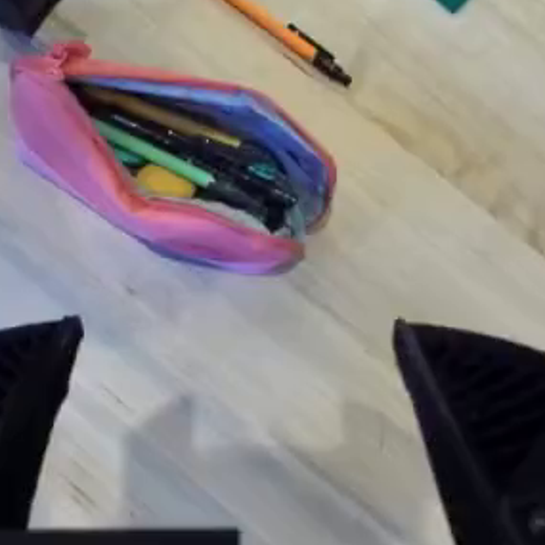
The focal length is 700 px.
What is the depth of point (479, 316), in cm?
50.3
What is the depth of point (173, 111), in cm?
48.0
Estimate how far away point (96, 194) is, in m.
0.454
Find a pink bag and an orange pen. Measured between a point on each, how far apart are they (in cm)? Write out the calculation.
Pink bag: pixel (194, 232), depth: about 42.4 cm
Orange pen: pixel (287, 33), depth: about 52.4 cm
Difference in the image plane: about 16.8 cm
Depth difference = 52.4 - 42.4 = 10.0 cm
Straight-line distance = sqrt(difference in the image plane^2 + depth difference^2) = sqrt(16.8^2 + 10.0^2) = 19.6 cm
